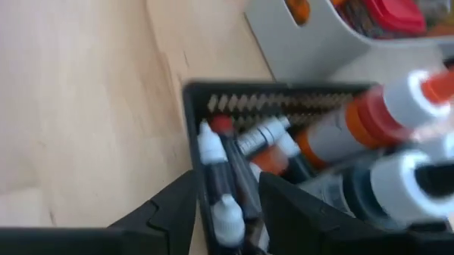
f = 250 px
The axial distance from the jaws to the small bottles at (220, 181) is 2.3 cm.
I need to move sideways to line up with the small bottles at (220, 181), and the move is 0.5 cm to the left.
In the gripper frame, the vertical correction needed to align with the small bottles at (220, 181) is 1.5 cm down.
